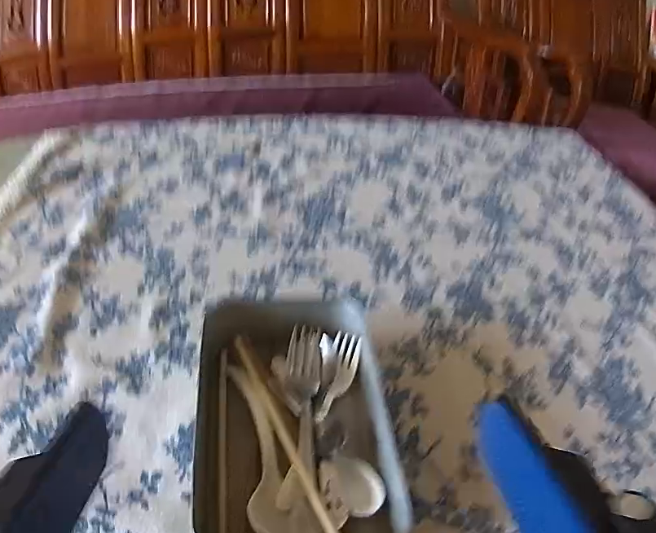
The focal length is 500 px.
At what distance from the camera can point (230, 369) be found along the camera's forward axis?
14.97 inches

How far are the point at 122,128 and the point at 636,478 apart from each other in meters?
0.85

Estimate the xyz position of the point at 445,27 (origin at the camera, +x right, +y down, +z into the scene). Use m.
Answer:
(0.352, -0.698, 1.326)

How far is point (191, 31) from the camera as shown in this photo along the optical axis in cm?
127.8

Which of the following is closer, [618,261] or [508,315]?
[508,315]

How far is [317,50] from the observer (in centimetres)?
135.7

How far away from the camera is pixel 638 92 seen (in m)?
1.47

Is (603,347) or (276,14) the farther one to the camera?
(276,14)

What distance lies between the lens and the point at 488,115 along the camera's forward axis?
112.8 cm

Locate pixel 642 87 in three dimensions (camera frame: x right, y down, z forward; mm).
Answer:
(1136, -634, 1458)

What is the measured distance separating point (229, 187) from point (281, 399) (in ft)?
1.13

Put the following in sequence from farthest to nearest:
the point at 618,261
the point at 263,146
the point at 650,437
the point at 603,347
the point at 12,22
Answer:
the point at 12,22
the point at 263,146
the point at 618,261
the point at 603,347
the point at 650,437

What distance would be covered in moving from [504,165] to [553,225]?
0.549ft

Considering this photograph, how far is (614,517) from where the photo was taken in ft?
0.22

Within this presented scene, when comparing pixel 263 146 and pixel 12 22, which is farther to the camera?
pixel 12 22

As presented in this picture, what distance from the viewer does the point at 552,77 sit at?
1030mm

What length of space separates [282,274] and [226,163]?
0.832 ft

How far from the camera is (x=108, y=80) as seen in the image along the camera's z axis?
4.269 ft

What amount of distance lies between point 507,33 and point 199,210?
109.9cm

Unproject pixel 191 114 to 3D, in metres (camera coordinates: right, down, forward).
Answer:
(-0.319, -0.359, 1.112)

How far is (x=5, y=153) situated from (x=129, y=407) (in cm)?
59.2

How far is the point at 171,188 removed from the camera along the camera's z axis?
2.031 ft

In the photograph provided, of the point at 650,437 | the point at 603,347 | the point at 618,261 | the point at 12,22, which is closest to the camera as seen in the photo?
the point at 650,437
